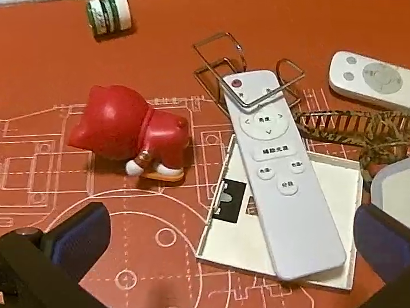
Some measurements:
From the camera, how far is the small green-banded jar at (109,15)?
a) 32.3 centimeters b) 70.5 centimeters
a)

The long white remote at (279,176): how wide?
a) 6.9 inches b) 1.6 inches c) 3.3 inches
b)

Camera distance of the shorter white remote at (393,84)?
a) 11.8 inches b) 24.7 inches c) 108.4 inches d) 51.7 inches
a)

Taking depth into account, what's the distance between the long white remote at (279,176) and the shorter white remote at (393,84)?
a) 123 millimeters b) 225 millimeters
a)

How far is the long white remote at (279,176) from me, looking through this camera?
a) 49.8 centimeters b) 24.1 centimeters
b)

